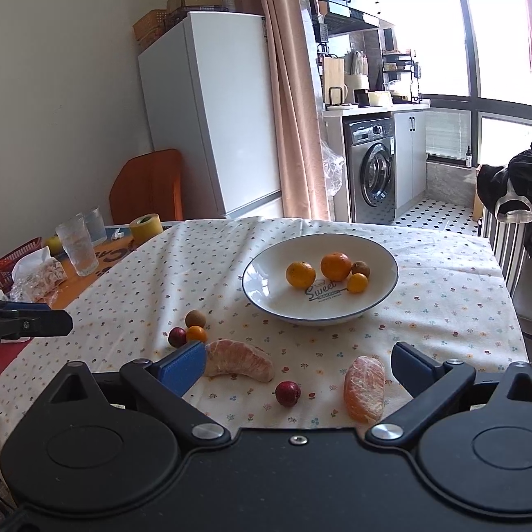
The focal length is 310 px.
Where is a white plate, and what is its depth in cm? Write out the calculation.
Pixel: (387, 266)
Opposite edges: (241, 279), (397, 279)
Span in pixels = 397 - 241 = 156 px
Real span ≈ 20.4 cm
Depth = focal length · real span / span in pixels = 310 · 20.4 / 156 = 40.5 cm
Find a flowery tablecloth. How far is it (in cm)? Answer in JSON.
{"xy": [445, 286], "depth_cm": 39.4}
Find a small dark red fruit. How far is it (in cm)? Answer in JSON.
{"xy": [288, 393], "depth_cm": 26.7}
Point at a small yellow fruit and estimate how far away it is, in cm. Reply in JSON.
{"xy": [357, 282], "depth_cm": 39.7}
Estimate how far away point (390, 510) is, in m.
0.035
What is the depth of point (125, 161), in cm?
128.7
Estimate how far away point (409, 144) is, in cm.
223.8
